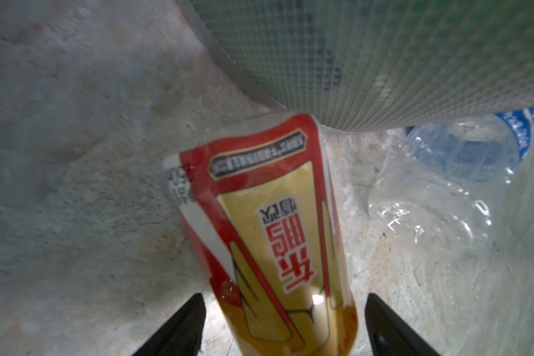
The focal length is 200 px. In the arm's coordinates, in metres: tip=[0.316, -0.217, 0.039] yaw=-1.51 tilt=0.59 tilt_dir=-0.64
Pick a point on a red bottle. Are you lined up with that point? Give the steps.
Red bottle: pixel (274, 238)
Going straight down, the gripper lands at: (283, 304)
Error right in the picture: about -0.014 m
Error up in the picture: about 0.036 m
Picture right, in the arm's axes = (cos(yaw), sin(yaw)) = (cos(-1.51), sin(-1.51)) = (0.061, -0.998)
Picture up, in the arm's axes = (-sin(yaw), cos(yaw)) = (0.998, 0.061)
Move = error right * picture right + error up * picture up = -0.014 * (0.061, -0.998) + 0.036 * (0.998, 0.061) = (0.035, 0.016) m
New position = tip + move = (0.316, -0.217) + (0.035, 0.016) = (0.351, -0.201) m
Length of the move = sqrt(0.035^2 + 0.016^2) = 0.038 m
Lined up (within 0.02 m)? 0.038 >= 0.02, so no
